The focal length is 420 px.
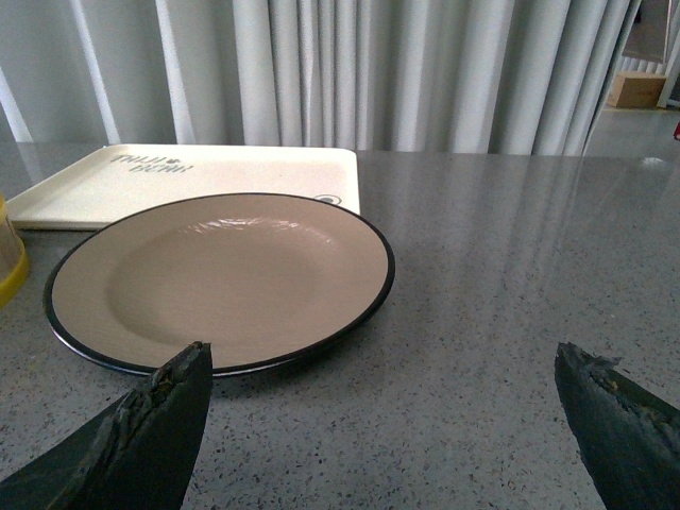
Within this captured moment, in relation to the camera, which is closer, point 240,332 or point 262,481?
point 262,481

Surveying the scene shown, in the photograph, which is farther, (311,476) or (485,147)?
(485,147)

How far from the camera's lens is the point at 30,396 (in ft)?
0.811

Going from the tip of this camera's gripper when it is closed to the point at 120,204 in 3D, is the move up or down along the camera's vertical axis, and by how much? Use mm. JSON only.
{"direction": "up", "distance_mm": 87}

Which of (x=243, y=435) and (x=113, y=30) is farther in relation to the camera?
(x=113, y=30)

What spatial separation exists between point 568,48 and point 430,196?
0.332 meters

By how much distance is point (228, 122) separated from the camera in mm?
720

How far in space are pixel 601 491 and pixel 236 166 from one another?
58.9cm

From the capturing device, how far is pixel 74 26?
0.621 m

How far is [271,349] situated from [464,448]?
0.115m

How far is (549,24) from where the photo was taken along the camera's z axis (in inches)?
23.68

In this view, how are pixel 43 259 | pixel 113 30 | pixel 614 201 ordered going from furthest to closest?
pixel 113 30 > pixel 614 201 > pixel 43 259

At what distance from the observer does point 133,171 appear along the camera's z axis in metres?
0.588

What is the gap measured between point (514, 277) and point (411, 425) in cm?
19.2

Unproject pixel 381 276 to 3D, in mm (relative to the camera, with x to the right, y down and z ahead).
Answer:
(27, 11, 276)

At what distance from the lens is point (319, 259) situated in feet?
1.106

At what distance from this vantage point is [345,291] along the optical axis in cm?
28.1

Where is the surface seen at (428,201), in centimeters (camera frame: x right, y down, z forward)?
(10.8, -7.2, 51.9)

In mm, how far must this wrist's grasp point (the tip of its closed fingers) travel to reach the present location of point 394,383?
171

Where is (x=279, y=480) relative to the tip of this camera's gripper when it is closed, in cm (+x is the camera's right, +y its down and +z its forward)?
(-3.7, 8.5, 10.4)

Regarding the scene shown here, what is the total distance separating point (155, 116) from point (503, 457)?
28.44 inches

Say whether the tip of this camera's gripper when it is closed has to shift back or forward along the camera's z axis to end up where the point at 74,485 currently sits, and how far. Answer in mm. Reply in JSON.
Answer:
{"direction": "back", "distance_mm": 42}

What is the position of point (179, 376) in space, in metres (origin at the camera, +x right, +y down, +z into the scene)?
(-0.032, 0.023, 0.083)

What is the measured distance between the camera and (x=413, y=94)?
0.660 metres

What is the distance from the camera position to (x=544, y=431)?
231 millimetres

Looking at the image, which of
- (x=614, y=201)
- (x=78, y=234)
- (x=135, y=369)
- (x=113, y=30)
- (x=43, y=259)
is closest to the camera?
(x=135, y=369)

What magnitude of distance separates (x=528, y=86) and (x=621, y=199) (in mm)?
237
